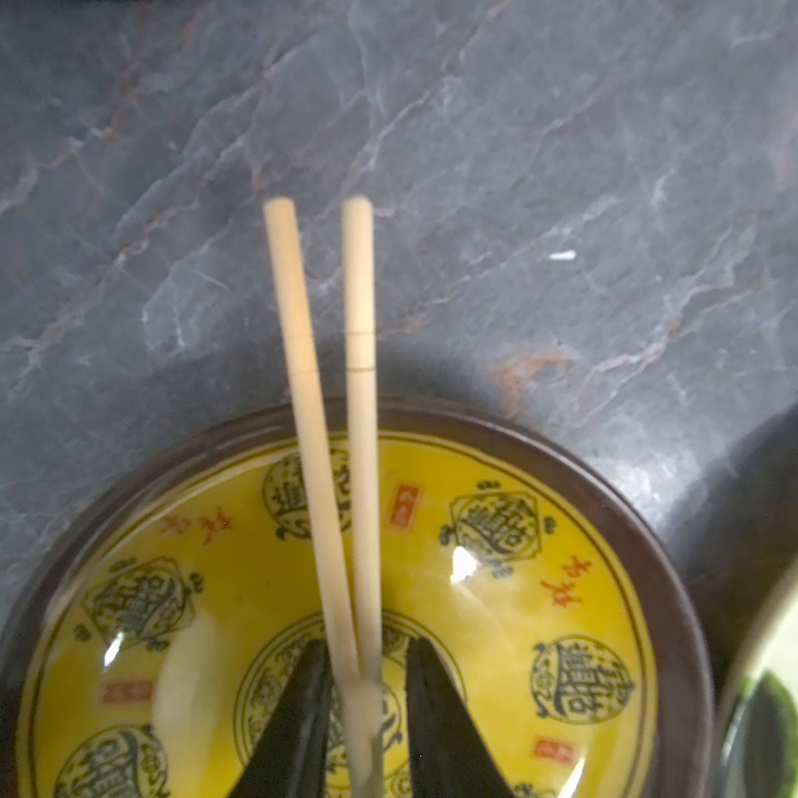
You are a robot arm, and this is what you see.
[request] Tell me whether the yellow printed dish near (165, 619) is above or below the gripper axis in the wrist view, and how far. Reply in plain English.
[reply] Nudge it 0.6 centimeters up.
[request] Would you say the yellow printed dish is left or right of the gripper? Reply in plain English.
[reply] Left, no doubt.
